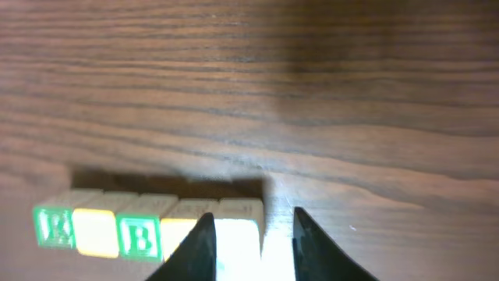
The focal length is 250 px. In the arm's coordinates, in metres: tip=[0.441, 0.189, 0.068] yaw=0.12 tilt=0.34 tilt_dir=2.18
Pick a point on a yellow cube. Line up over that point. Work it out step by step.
Yellow cube: pixel (94, 218)
Spot straight below the gripper: (266, 177)
Offset right in the picture ≈ -0.106 m
Offset up in the picture ≈ -0.024 m
Picture right, in the arm's axes = (cos(yaw), sin(yaw)) = (cos(0.12), sin(0.12)) = (0.993, 0.120)
Picture up, in the arm's axes = (-sin(yaw), cos(yaw)) = (-0.120, 0.993)
Move = offset right × picture right + offset up × picture up = -0.106 × (0.993, 0.120) + (-0.024) × (-0.120, 0.993) = (-0.102, -0.037) m
Target = tip + move = (0.441, 0.189) + (-0.102, -0.037) = (0.339, 0.152) m
Distance to move = √((-0.102)² + (-0.037)²) = 0.109 m
Lined up already (within 0.02 m)? 0.109 ≥ 0.02, so no
